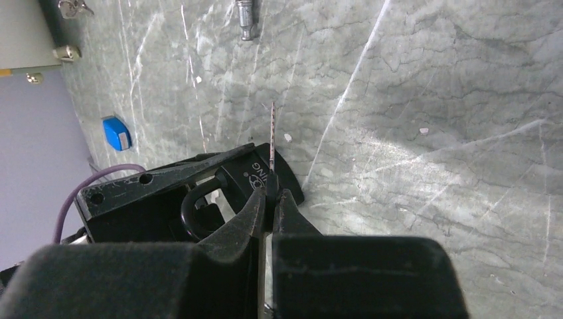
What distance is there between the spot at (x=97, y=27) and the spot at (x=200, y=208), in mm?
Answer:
About 313 millimeters apart.
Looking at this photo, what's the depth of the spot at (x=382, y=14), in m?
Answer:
Estimated at 0.142 meters.
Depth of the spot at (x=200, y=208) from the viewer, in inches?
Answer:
Close to 9.7 inches.
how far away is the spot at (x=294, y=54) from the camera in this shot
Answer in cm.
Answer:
Looks like 18.6 centimeters.
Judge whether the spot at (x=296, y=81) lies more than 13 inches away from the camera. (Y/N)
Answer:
N
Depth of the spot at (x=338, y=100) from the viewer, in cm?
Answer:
17.6 centimeters, roughly.
